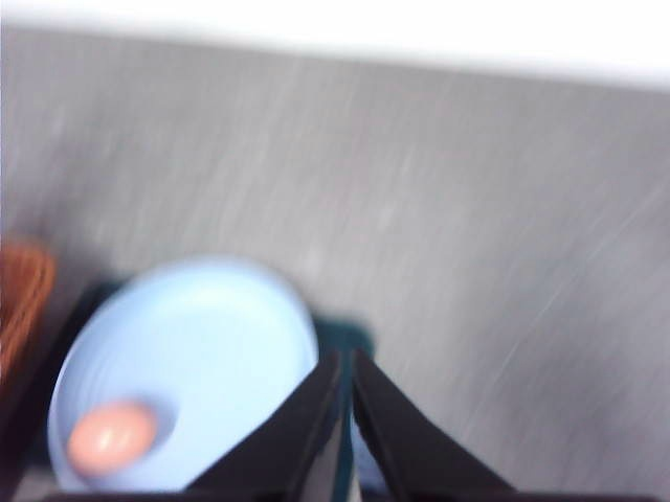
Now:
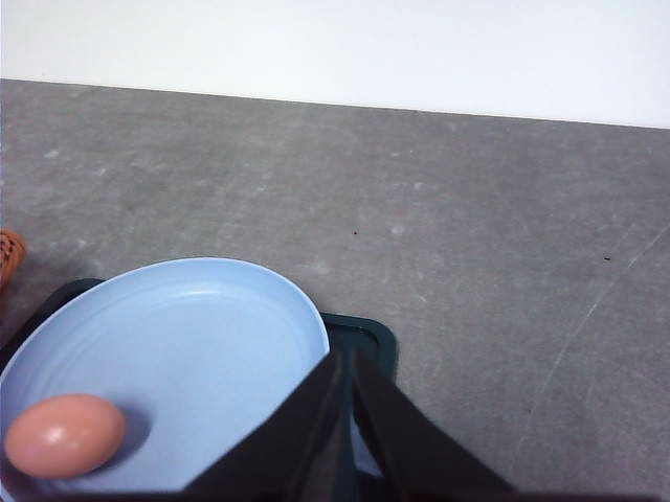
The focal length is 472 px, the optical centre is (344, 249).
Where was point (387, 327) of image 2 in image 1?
[368, 327]
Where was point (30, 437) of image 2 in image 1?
[87, 447]
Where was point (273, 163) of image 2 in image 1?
[268, 138]
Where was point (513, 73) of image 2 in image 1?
[513, 27]
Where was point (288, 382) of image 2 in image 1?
[284, 383]
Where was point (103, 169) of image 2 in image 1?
[106, 149]
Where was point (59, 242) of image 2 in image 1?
[78, 237]
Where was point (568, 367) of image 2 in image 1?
[519, 363]
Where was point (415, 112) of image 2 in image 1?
[411, 64]
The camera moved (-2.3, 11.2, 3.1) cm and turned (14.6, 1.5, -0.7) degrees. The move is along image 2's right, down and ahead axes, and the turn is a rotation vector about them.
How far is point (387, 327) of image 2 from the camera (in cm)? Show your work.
Same point in image 1: (368, 327)
Lens distortion: small
Corrected for the turn = (368, 327) rotated by (-14.6, -1.5, 0.7) degrees = (355, 459)
Disparity in y = 459 - 327 = 132 px
Pixels from centre = 459 - 249 = 210 px
Depth = (focal length * move down - pixels from centre * move ahead) / disparity = (472 * 11.2 - 210 * 3.1) / 132 = (5286.4 - 651) / 132 = 4635.4 / 132 = 35.1 cm
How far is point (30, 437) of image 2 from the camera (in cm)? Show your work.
Same point in image 1: (87, 447)
Lens distortion: small
Corrected for the turn = (87, 447) rotated by (-14.6, -1.5, 0.7) degrees = (24, 610)
Disparity in y = 610 - 437 = 173 px
Pixels from centre = 610 - 249 = 361 px
Depth = (focal length * move down - pixels from centre * move ahead) / disparity = (472 * 11.2 - 361 * 3.1) / 173 = (5286.4 - 1119.1) / 173 = 4167.3 / 173 = 24.1 cm
